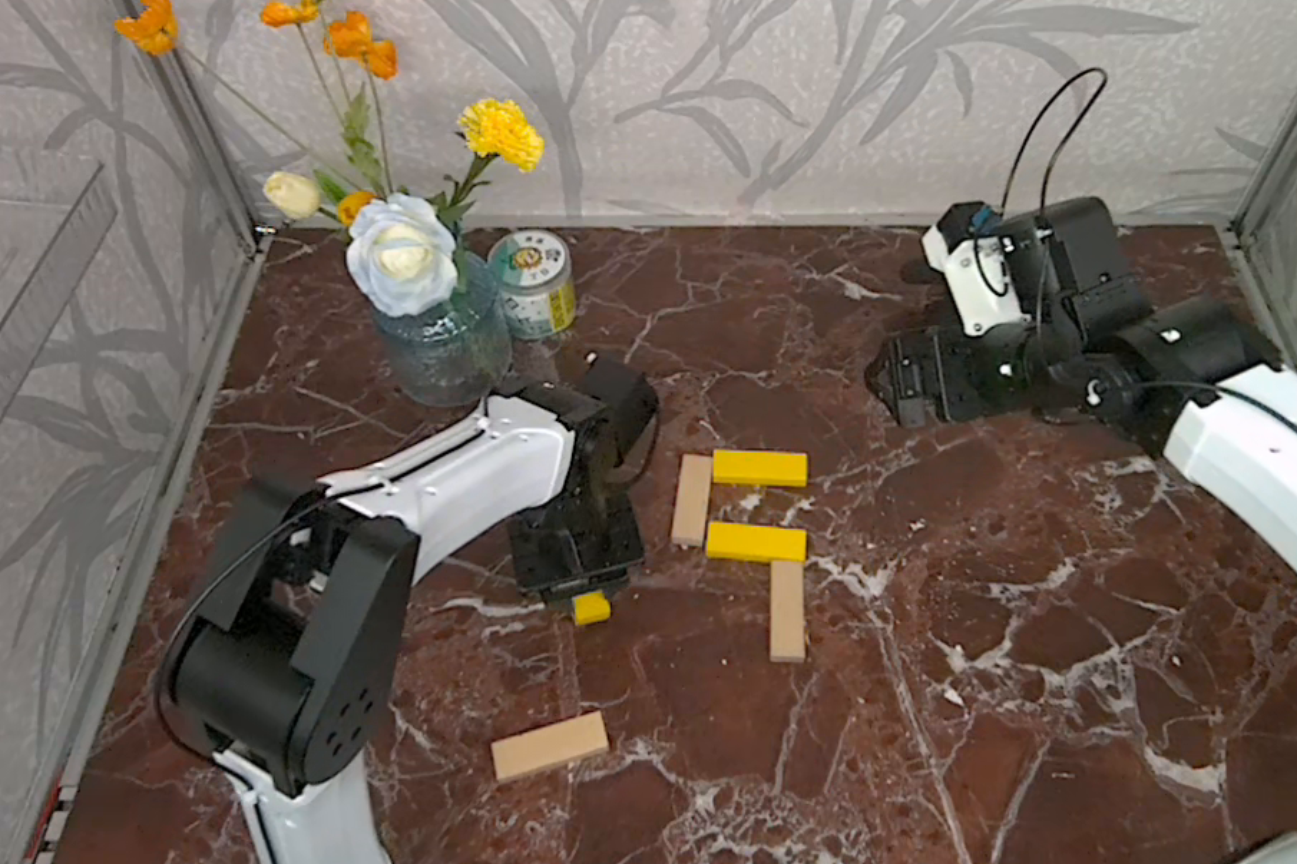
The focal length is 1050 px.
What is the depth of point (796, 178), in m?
1.231
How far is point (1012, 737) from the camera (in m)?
0.863
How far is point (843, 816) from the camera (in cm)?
82.5
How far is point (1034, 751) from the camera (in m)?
0.857
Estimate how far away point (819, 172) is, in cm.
122.6
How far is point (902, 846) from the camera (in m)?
0.813
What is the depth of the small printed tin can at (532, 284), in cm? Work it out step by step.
Actual size ≈ 12.3 cm
Edges: (532, 225), (532, 343)
Size in the image = 343 − 225 = 118 px
Depth = focal length × actual size / size in the image = 1050 × 12.3 / 118 = 109.4 cm
